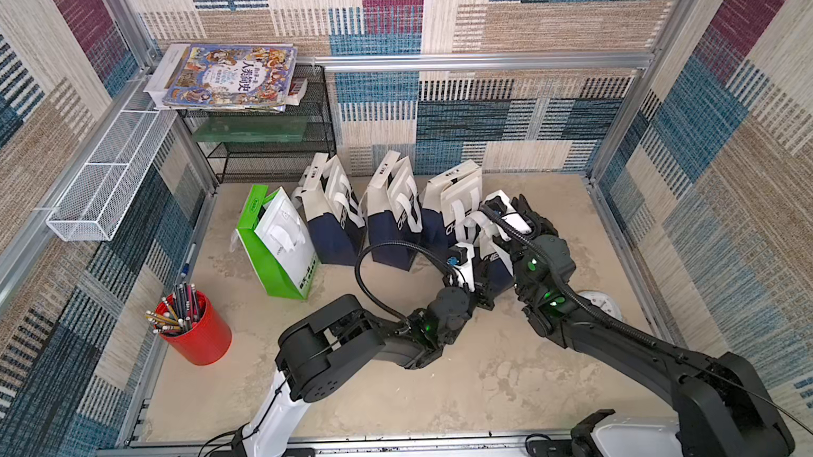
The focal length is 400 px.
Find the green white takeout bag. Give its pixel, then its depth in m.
(275, 239), 0.808 m
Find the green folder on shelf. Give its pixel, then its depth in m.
(234, 128), 1.000 m
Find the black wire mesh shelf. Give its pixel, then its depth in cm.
(236, 145), 115.9 cm
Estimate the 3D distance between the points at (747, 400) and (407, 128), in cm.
90.8
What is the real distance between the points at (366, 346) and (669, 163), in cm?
86.2
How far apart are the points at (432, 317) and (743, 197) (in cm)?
62.6
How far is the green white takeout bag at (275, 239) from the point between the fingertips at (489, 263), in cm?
45.4
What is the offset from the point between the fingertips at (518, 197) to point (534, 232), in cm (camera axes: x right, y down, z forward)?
0.2, 6.5, -8.2
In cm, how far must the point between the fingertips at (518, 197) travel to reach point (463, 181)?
11.6
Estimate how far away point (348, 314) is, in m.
0.565
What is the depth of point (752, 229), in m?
0.734
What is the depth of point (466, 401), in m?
0.827
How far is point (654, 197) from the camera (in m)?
1.011
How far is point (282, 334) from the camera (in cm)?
55.1
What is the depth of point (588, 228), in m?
1.126
